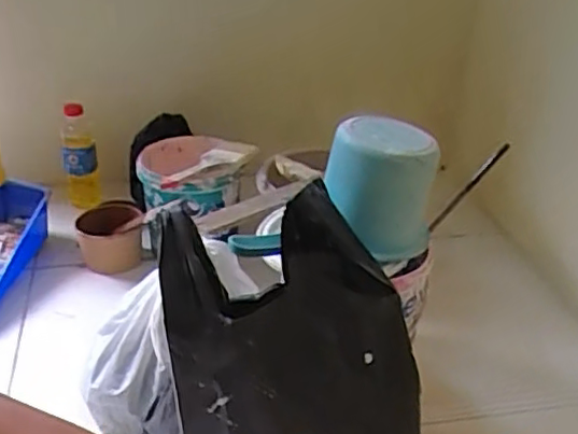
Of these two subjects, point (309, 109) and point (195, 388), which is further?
point (309, 109)

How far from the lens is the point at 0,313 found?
3.033 ft

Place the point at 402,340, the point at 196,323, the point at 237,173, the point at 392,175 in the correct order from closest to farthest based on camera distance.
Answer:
the point at 196,323 → the point at 402,340 → the point at 392,175 → the point at 237,173

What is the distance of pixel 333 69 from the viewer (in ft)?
3.941

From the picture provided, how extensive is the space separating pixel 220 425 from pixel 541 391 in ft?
1.549

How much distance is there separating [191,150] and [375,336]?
0.605m

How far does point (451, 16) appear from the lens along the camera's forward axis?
1202 millimetres

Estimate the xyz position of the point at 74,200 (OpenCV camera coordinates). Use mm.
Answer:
(-389, -29, 1224)

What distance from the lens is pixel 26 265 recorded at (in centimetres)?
101.4

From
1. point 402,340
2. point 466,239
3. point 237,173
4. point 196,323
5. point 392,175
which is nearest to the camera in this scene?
point 196,323

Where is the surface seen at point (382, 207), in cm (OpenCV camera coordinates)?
(9.9, -1.0, 71.1)

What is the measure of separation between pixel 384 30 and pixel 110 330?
70.3 cm

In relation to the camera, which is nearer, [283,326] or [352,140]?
[283,326]

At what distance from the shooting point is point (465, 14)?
1.204 m

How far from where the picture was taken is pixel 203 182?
96.9cm

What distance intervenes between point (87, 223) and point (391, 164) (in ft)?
1.870

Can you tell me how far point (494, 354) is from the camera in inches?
36.30

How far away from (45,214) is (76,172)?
0.110 m

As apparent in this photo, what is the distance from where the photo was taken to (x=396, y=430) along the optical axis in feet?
2.039

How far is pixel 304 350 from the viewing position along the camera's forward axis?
59.5cm

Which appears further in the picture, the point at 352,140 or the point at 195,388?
the point at 352,140

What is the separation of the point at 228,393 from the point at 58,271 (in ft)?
1.750

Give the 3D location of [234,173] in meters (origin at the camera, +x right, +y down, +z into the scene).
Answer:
(-0.082, -0.065, 1.013)
